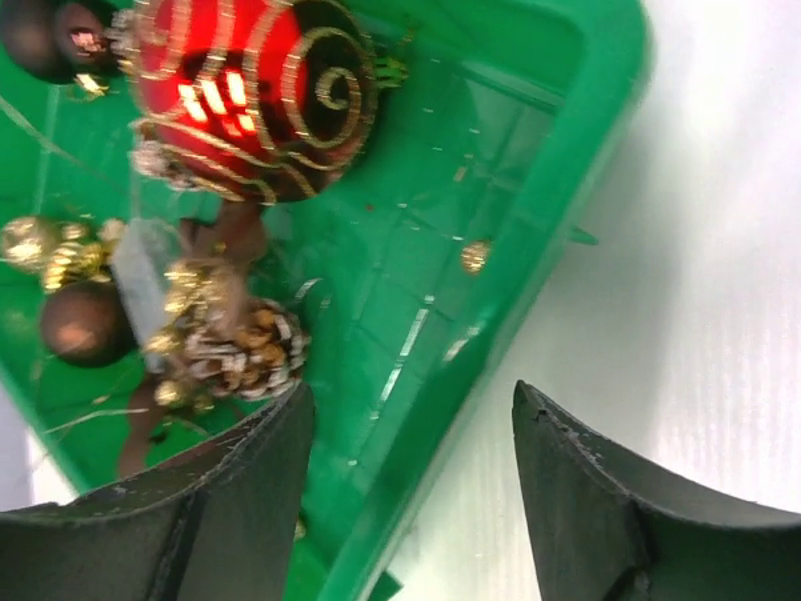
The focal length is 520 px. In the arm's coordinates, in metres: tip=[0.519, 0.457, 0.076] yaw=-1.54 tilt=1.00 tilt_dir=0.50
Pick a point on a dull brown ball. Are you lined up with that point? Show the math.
Dull brown ball: pixel (84, 325)
Where the gripper would land if lowered straight down: (481, 379)
Error right in the picture ≈ -0.196 m
Error up in the picture ≈ 0.015 m
Picture right, in the arm's axes = (cos(yaw), sin(yaw)) = (cos(-1.54), sin(-1.54)) = (0.031, -1.000)
Picture up, in the arm's axes = (-sin(yaw), cos(yaw)) = (1.000, 0.031)
Move = error right × picture right + error up × picture up = -0.196 × (0.031, -1.000) + 0.015 × (1.000, 0.031) = (0.009, 0.196) m
Target = tip + move = (0.519, 0.457) + (0.009, 0.196) = (0.528, 0.653) m
Length of the move = √(0.009² + 0.196²) = 0.196 m
Lined up (within 0.02 m)? 0.196 ≥ 0.02, so no
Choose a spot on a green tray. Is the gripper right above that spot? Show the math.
Green tray: pixel (487, 149)
Where the gripper would land if lowered straight down: (481, 379)
Error right in the picture ≈ 0.005 m
Error up in the picture ≈ 0.077 m
Picture right, in the arm's axes = (cos(yaw), sin(yaw)) = (cos(-1.54), sin(-1.54)) = (0.031, -1.000)
Picture up, in the arm's axes = (-sin(yaw), cos(yaw)) = (1.000, 0.031)
Move = error right × picture right + error up × picture up = 0.005 × (0.031, -1.000) + 0.077 × (1.000, 0.031) = (0.077, -0.003) m
Target = tip + move = (0.519, 0.457) + (0.077, -0.003) = (0.596, 0.454) m
Length of the move = √(0.077² + (-0.003)²) = 0.077 m
Lined up (within 0.02 m)? 0.077 ≥ 0.02, so no
